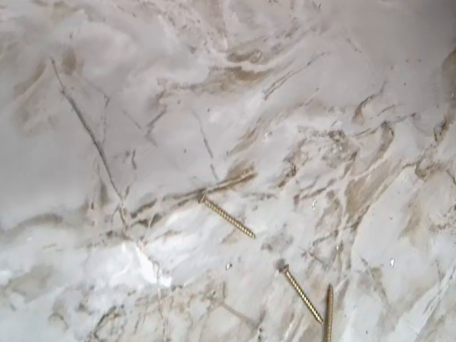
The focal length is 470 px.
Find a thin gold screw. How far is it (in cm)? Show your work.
Location: (205, 201)
Endpoints: (200, 196), (255, 237)
Apparent size = √((255 − 200)² + (237 − 196)²) = 69 px
Actual size ≈ 3.9 cm
Distance = focal length × actual size / apparent size = 470 × 3.9 / 69 = 26.6 cm
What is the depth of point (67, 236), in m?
0.26
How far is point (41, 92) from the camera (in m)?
0.28
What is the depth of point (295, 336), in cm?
27.0
